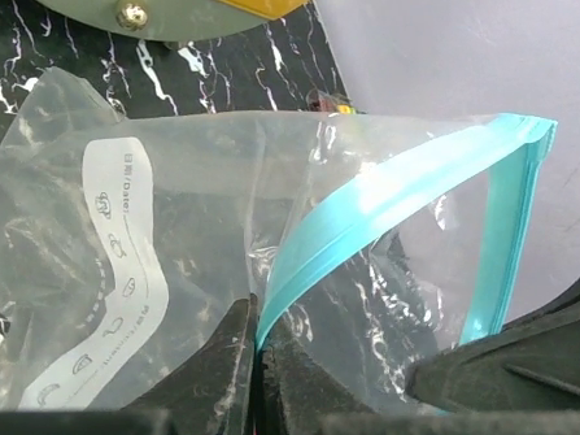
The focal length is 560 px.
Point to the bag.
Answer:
(114, 244)

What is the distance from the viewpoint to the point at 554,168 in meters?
0.620

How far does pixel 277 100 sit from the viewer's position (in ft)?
1.905

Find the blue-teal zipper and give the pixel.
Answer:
[374,199]

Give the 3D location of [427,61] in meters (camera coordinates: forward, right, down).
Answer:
(0.669, 0.159, -0.180)

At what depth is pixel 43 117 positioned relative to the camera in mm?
377

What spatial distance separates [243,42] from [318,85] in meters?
0.116

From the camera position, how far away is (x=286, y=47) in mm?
618

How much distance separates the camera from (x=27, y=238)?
344 mm

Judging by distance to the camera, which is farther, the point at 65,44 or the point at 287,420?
the point at 65,44

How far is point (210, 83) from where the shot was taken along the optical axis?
514mm

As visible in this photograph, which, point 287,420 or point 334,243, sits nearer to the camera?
point 287,420

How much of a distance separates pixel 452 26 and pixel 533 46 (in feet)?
0.299

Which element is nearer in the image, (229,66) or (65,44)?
(65,44)

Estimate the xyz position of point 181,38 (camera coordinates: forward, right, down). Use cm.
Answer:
(44.3, -8.6, -14.0)

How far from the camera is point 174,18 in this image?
0.413 metres

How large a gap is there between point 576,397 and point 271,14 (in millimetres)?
337

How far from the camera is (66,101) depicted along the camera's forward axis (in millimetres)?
392

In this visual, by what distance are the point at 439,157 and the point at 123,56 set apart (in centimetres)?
37.4
